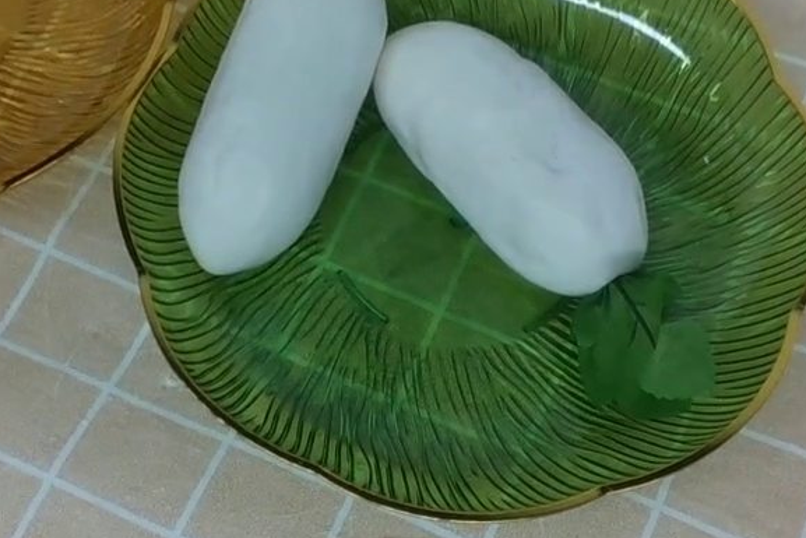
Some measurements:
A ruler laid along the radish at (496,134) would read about one hundred twenty-four millimetres.
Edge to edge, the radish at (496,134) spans fifty-six millimetres.
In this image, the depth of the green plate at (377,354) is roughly four hundred sixty-eight millimetres.
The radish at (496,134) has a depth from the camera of four hundred forty-five millimetres.
